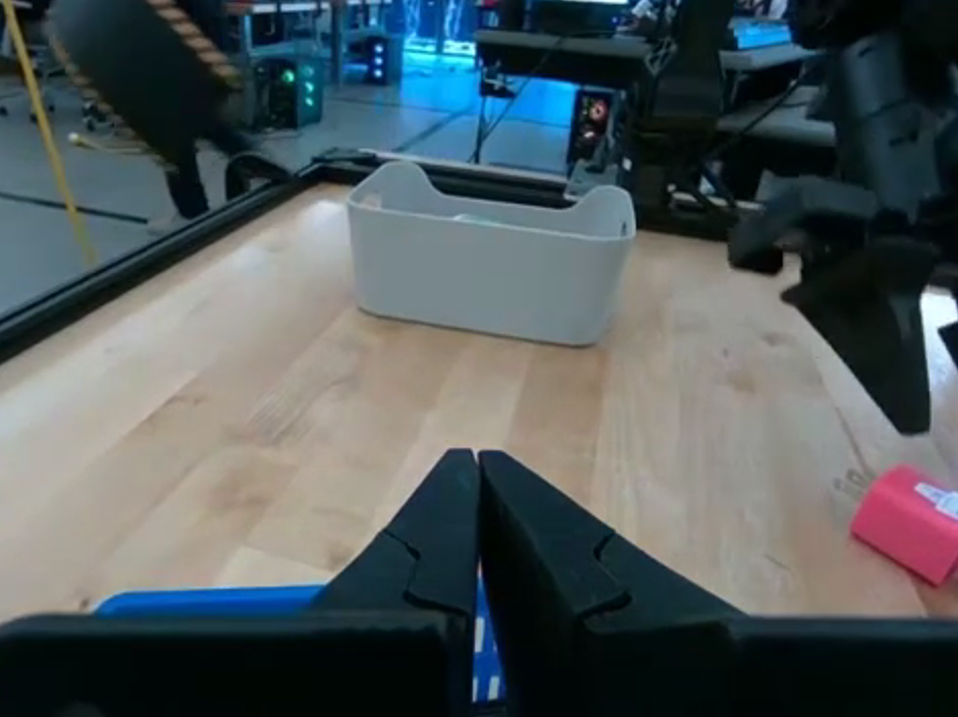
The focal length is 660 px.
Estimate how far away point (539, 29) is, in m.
1.131
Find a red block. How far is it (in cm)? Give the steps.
Pixel: (918, 520)
Edges: (895, 562), (941, 485)
Size in the image = √((941 − 895)² + (562 − 485)²) = 90 px
Physical size ≈ 4.0 cm
Distance = focal length × physical size / size in the image = 660 × 4.0 / 90 = 29.3 cm
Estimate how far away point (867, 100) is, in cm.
31.3
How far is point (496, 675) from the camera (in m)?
0.223
